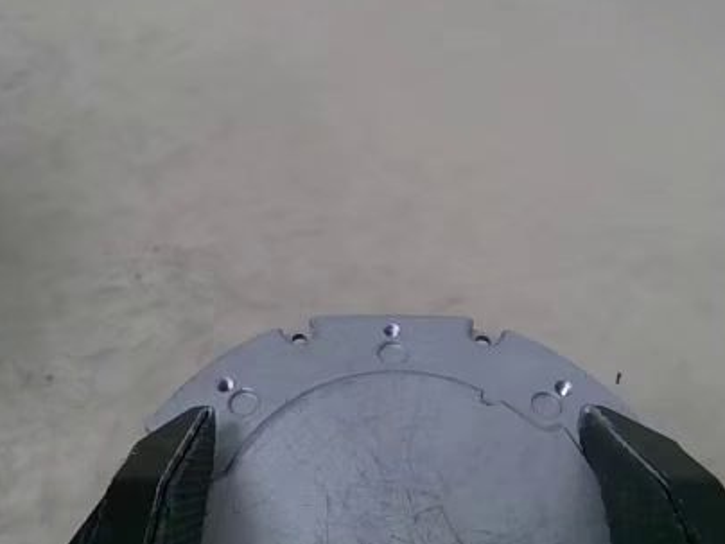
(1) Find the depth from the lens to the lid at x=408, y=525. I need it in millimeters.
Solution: Its depth is about 93 millimeters.
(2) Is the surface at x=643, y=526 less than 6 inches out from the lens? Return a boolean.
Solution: True
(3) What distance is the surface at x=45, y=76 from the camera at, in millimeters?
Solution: The camera is 207 millimeters from the surface at x=45, y=76.
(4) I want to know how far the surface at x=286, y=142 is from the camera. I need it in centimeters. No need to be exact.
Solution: 19 centimeters or so.
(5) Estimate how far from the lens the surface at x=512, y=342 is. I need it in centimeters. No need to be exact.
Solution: About 12 centimeters from the camera.
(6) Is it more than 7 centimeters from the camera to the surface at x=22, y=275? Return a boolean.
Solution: True
